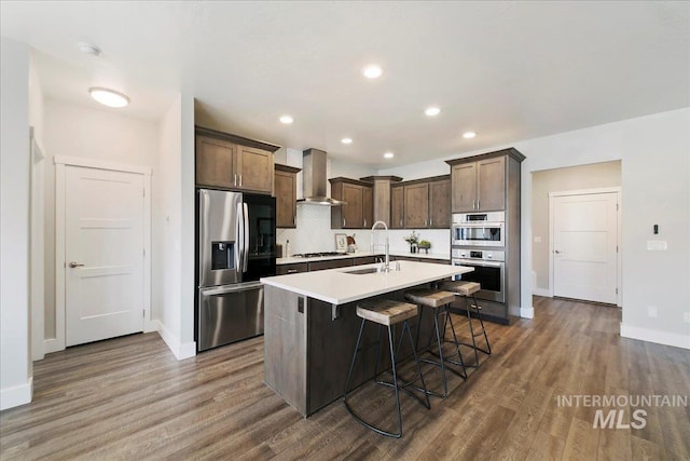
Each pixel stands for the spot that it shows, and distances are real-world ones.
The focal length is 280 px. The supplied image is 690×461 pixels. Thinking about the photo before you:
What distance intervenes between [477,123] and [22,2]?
14.1ft

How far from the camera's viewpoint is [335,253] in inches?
216

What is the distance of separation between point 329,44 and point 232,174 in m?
2.04

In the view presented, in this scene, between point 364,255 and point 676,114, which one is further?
point 364,255

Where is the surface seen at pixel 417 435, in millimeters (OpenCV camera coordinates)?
(485, 1364, 1890)

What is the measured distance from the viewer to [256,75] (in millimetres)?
2631

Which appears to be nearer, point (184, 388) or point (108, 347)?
point (184, 388)

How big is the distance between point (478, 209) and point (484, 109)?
162 centimetres

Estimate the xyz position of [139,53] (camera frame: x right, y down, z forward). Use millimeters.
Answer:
(-1682, -1448, 2324)

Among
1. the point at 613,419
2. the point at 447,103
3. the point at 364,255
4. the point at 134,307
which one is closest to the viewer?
the point at 613,419

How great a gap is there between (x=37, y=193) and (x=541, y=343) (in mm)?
5873

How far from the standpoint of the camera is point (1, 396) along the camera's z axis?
2.12 m

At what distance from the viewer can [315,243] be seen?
18.0 ft

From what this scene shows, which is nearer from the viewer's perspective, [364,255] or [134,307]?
[134,307]

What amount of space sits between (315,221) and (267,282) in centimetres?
318

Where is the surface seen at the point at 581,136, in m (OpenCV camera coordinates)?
(3.36, -1.33, 4.02)

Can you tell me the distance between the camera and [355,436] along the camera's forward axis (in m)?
1.88

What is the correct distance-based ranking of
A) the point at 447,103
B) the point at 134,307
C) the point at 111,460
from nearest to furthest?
1. the point at 111,460
2. the point at 447,103
3. the point at 134,307

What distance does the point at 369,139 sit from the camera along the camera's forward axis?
4512 mm

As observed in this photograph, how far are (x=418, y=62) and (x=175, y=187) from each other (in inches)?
111

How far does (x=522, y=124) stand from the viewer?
3.83 meters

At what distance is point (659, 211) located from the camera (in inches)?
137

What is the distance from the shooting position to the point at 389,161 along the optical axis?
235 inches
